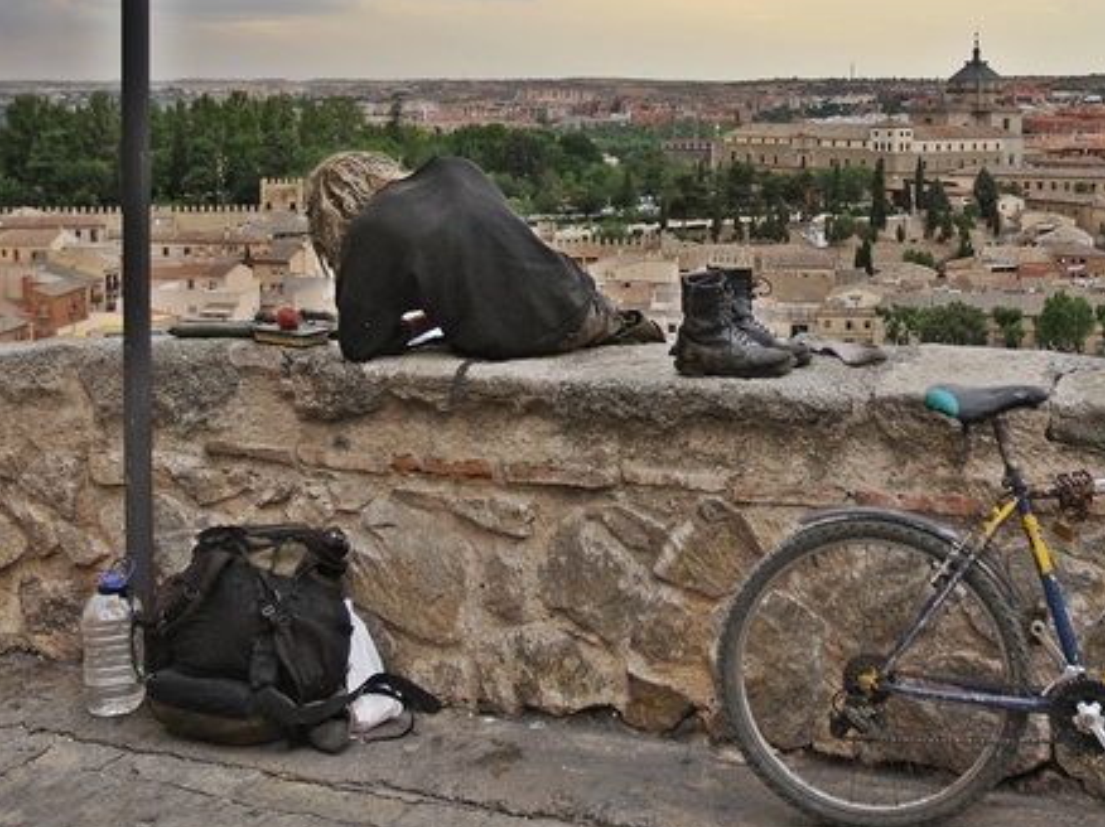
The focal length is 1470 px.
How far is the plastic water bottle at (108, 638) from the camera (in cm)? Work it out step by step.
Edges: (109, 563), (126, 716)
Actual size ≈ 30.5 cm
Size in pixels = √((126 - 109)² + (716 - 563)²) = 154 px
Depth = focal length · actual size / size in pixels = 1470 · 30.5 / 154 = 291.1 cm
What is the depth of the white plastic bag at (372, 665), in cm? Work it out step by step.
Edges: (344, 601), (396, 719)
Actual size ≈ 24.9 cm
Size in pixels = √((396 - 344)² + (719 - 601)²) = 129 px
Depth = focal length · actual size / size in pixels = 1470 · 24.9 / 129 = 283.7 cm
